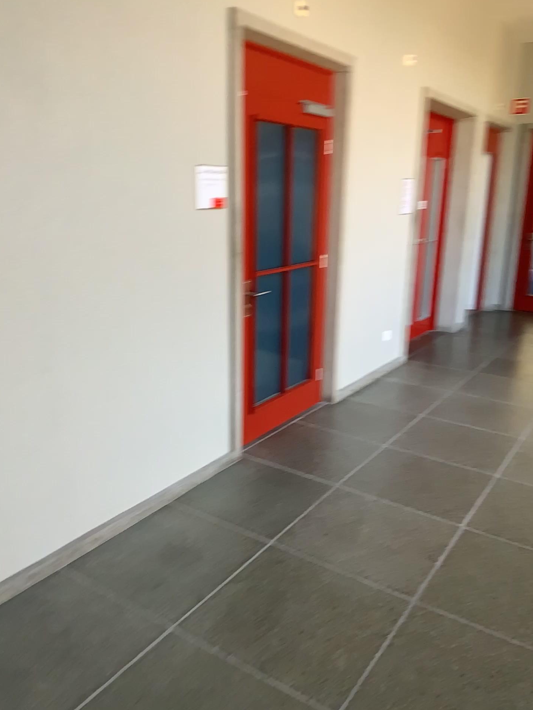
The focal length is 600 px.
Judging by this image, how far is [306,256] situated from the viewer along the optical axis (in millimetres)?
4357

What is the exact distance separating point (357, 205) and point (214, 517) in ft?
8.34

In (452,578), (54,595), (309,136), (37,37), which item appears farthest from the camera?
(309,136)

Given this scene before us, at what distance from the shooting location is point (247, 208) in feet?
11.1

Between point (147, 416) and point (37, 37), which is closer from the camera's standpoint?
point (37, 37)

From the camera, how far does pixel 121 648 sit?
213 centimetres

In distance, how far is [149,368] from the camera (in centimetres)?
290

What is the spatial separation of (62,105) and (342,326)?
280 cm

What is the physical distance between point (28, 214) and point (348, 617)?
1.95 m

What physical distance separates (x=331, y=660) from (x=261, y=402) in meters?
2.02

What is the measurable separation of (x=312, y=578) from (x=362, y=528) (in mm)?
487

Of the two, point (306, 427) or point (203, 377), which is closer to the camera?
point (203, 377)

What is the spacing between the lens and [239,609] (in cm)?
234

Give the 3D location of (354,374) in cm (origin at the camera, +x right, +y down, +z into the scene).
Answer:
(72, 16, 485)

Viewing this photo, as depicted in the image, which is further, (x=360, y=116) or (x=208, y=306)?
(x=360, y=116)

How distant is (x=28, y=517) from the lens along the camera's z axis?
8.01 feet

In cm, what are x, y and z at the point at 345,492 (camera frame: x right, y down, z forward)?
(44, 75, 328)

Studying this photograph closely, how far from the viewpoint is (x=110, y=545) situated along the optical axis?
273 centimetres

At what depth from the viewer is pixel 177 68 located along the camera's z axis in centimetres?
271

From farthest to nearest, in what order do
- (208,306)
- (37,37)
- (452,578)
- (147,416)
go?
(208,306)
(147,416)
(452,578)
(37,37)

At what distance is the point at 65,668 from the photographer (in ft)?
6.69

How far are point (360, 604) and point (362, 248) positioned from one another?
2.85m

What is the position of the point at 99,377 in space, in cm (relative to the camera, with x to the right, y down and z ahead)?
(-74, 10, 264)
